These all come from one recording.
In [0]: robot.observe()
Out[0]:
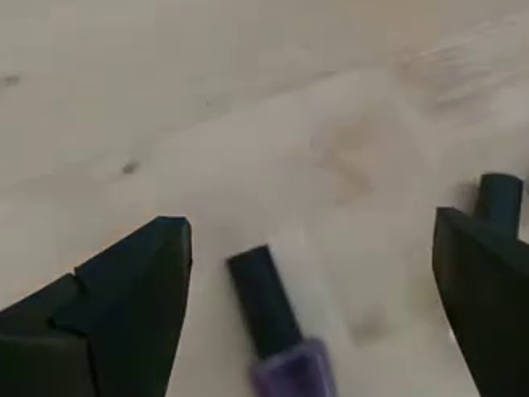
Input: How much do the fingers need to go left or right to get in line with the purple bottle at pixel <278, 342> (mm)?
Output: 5 mm to the left
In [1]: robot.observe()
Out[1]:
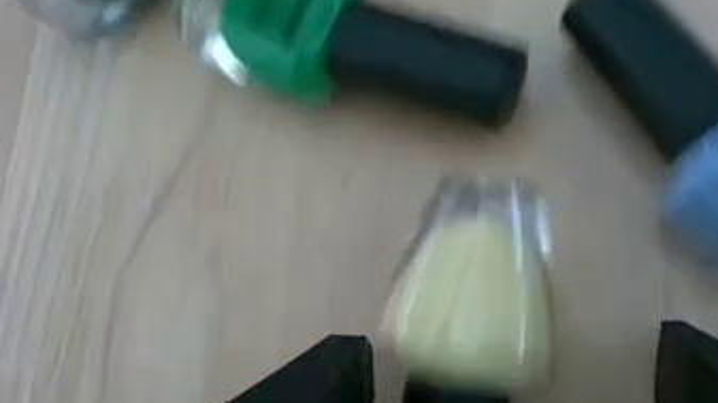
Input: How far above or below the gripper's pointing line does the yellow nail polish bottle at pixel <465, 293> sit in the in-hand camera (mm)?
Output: 17 mm up
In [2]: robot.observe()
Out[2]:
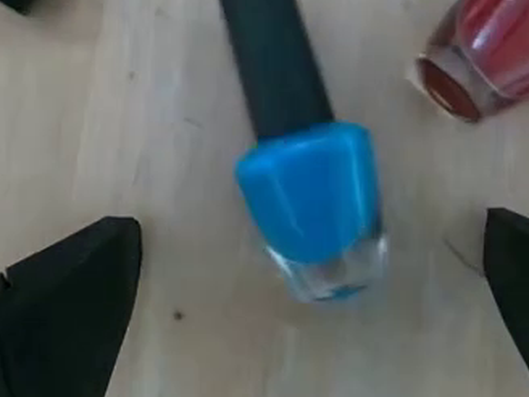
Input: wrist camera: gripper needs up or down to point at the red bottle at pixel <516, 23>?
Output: Up
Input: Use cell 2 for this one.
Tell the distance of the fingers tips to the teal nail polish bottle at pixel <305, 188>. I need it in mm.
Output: 19 mm
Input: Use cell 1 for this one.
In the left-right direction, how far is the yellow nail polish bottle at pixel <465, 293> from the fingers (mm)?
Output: 8 mm to the left
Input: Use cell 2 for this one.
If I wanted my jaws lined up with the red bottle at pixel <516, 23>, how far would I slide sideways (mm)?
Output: 37 mm to the right
